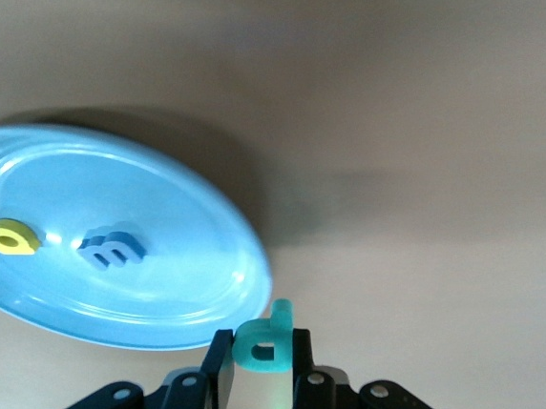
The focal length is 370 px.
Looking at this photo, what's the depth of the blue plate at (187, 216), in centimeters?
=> 21.4
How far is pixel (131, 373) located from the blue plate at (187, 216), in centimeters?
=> 26.9
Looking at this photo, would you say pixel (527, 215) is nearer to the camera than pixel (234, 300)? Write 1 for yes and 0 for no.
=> 1
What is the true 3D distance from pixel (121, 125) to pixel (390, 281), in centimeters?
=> 19.5
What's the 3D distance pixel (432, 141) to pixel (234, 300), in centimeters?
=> 16.0
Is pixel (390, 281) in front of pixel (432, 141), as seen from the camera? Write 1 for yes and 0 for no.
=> 0
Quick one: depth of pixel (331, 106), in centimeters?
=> 16.8
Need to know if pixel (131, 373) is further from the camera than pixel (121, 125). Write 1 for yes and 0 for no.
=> 1
